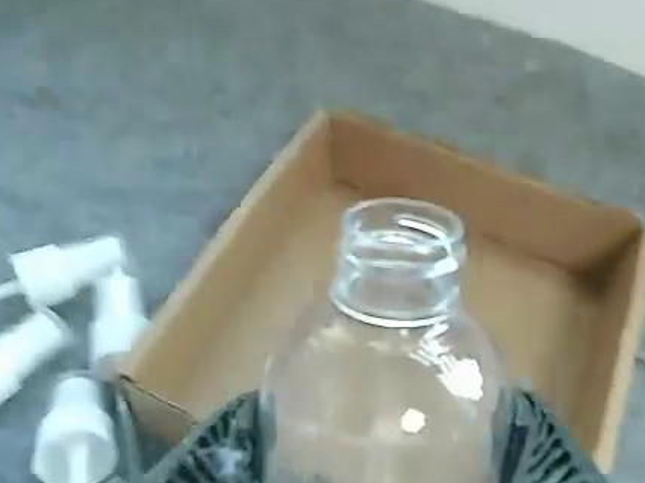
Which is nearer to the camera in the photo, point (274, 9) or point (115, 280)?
point (115, 280)

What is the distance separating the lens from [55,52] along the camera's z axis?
0.385 m

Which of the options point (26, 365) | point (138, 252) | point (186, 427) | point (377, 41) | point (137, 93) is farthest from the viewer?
point (377, 41)

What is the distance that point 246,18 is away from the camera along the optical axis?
41.8cm

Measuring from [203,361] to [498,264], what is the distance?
13.6cm

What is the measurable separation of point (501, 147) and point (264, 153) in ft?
0.409

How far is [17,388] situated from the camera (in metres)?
0.251

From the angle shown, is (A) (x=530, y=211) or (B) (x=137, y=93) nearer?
(A) (x=530, y=211)

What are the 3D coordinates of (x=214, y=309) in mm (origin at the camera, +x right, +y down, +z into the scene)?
(-40, 25, 259)

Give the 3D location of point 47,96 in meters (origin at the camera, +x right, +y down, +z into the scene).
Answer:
(-0.135, -0.071, 0.363)

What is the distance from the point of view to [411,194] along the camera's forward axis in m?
0.316

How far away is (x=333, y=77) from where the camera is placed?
0.388m

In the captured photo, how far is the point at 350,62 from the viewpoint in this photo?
398 mm

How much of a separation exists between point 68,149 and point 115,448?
0.156 meters

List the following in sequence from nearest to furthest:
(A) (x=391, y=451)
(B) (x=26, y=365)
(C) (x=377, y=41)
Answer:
(A) (x=391, y=451)
(B) (x=26, y=365)
(C) (x=377, y=41)

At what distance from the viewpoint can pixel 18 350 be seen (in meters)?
0.253

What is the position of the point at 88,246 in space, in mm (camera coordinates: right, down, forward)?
(-92, 2, 284)

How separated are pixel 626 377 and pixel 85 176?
0.248 m

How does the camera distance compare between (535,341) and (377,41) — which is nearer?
(535,341)

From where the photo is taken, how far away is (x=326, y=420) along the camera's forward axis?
0.105m

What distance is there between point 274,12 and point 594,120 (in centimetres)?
19.9

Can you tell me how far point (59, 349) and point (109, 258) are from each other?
4.0cm

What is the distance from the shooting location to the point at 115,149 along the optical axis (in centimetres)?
34.1
